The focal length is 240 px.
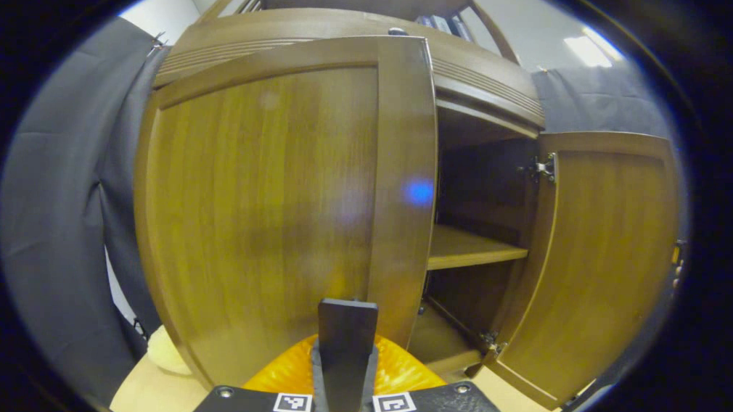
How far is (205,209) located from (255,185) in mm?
49

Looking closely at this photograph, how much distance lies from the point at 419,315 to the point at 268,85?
0.714m

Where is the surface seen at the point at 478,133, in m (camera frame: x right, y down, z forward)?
(0.214, -0.157, 0.385)

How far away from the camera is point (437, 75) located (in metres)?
0.249

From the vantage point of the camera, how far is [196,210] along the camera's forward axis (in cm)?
14.4

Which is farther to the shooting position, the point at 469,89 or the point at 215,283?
the point at 469,89

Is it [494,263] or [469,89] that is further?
[494,263]

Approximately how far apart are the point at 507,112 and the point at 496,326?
18.26 inches

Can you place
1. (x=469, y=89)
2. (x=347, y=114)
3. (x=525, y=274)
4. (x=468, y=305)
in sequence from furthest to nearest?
(x=468, y=305)
(x=525, y=274)
(x=469, y=89)
(x=347, y=114)

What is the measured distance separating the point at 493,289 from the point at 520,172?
0.914ft

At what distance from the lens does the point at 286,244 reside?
0.491 feet

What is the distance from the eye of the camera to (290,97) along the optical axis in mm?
136

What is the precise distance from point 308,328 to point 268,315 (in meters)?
0.036

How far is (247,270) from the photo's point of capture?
15.2 centimetres

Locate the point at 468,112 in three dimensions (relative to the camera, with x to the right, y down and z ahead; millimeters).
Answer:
(144, -149, 278)

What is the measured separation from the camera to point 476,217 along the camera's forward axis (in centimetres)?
49.7

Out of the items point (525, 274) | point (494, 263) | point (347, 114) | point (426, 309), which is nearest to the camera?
point (347, 114)

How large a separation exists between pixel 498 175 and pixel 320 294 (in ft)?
1.437

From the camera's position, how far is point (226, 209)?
0.476ft

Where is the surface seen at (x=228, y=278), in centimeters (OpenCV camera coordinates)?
(-10.9, 6.4, 15.3)

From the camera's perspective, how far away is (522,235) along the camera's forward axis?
0.354 m

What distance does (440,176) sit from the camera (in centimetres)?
65.8

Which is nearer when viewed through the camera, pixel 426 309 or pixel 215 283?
pixel 215 283
